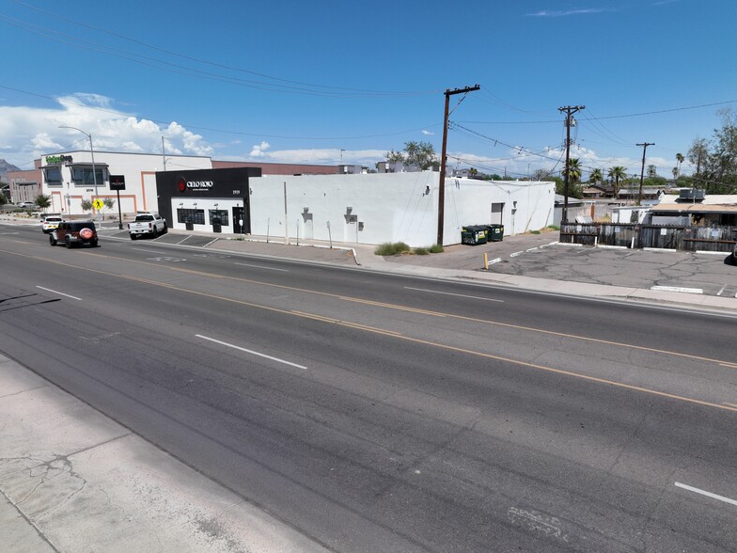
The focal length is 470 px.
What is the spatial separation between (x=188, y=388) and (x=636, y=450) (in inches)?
275

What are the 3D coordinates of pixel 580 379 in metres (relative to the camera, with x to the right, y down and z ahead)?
(3.87, 1.88, 8.61)

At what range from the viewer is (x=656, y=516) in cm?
485

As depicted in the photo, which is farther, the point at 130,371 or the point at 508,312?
the point at 508,312

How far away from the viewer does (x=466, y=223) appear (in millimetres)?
34851

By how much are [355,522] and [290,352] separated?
5619 mm

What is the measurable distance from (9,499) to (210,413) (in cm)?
263

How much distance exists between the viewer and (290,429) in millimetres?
6757

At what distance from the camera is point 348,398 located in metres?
7.78

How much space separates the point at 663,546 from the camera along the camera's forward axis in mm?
4440

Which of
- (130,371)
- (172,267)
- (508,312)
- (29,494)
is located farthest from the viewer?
(172,267)

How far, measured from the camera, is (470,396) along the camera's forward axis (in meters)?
7.85

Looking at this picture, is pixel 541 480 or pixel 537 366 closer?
pixel 541 480

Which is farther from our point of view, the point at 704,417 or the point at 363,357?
the point at 363,357

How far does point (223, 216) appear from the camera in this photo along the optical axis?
144 feet

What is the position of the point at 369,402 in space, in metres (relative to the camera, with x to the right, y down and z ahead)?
(0.02, 2.04, 7.61)

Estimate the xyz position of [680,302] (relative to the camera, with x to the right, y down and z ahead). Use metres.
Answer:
(10.63, 0.88, 16.09)

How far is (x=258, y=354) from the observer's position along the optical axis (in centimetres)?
1001

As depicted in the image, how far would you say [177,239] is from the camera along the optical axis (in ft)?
132

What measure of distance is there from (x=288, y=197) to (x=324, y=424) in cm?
3318

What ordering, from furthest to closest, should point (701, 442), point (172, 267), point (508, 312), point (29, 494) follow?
point (172, 267) > point (508, 312) > point (701, 442) > point (29, 494)

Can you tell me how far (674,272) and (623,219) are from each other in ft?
87.3

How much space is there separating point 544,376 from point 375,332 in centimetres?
435
